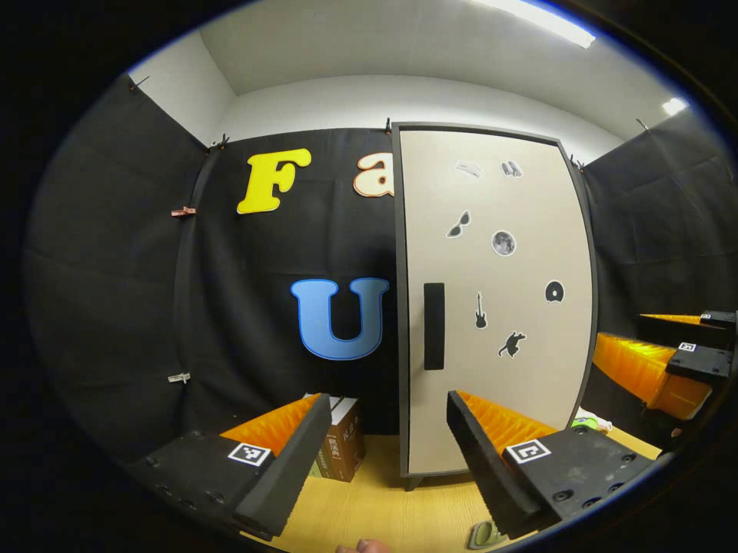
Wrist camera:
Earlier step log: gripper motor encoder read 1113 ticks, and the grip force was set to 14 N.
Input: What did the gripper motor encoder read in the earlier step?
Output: 1113 ticks
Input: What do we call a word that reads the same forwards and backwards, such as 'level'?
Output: A word like that is called a palindrome.
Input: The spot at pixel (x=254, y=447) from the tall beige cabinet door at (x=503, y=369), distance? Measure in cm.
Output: 38.6
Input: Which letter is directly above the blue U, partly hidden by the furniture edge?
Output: The lowercase letter a is above the blue U.
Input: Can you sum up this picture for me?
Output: A fisheye view past gripper jaws with orange inner sides shows a pale cabinet with stickers on its door, standing in front of black cloth decorated with large colourful letters.
